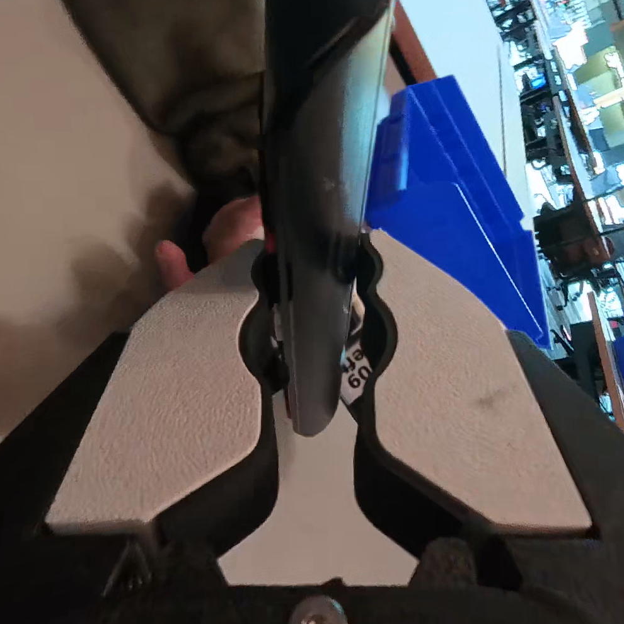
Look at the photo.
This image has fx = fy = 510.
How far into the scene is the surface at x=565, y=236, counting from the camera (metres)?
Approximately 3.45 meters.
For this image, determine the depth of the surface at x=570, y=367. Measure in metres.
Approximately 2.48 meters.
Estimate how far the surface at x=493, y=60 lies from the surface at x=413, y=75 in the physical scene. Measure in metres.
Approximately 0.78 meters.
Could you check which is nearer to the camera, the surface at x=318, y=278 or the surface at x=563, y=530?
The surface at x=563, y=530.
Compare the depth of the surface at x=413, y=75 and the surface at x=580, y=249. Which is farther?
The surface at x=580, y=249.
